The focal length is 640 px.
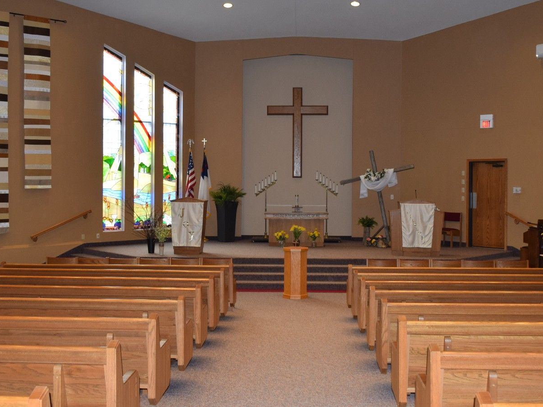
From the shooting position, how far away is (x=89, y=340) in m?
2.96

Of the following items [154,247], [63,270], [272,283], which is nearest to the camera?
[63,270]

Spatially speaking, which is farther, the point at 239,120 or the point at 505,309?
the point at 239,120

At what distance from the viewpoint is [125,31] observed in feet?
39.1

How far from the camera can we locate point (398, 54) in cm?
1337

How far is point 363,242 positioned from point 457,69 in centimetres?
378

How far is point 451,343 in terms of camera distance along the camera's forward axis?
2758 mm

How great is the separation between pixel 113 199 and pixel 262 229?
3.36m

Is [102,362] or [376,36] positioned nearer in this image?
[102,362]

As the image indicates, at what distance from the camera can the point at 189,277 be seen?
5046mm

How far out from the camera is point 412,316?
3.63 metres

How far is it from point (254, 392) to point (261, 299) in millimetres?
3846

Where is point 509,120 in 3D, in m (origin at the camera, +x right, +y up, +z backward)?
(4.24, 1.47, -11.33)

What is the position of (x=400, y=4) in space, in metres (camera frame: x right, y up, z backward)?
(2.26, 3.49, -11.17)

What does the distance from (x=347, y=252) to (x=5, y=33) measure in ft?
21.2

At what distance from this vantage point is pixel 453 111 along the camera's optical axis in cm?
1225

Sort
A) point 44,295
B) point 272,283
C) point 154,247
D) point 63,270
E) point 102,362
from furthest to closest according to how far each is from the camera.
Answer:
1. point 154,247
2. point 272,283
3. point 63,270
4. point 44,295
5. point 102,362

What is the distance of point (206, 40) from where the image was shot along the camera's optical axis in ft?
44.2

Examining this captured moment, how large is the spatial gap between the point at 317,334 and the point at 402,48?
933 cm

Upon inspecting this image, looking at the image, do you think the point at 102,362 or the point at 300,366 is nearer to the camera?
the point at 102,362

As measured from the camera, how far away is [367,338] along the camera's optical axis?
4.69 m

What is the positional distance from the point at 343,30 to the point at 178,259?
7371 millimetres

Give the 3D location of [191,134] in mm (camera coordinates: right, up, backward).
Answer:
(-1688, 1469, -13518)
